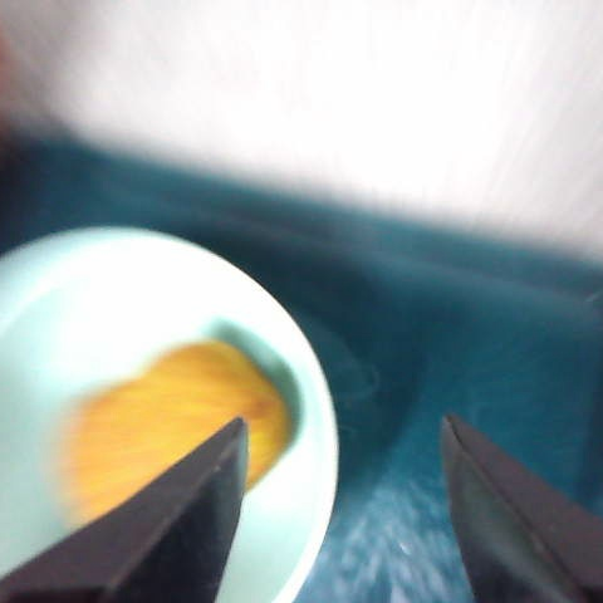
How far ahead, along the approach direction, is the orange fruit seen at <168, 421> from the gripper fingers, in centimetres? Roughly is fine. 4cm from the fingertips.
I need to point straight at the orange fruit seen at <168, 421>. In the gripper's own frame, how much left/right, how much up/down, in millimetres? It's 52mm to the left and 22mm down.
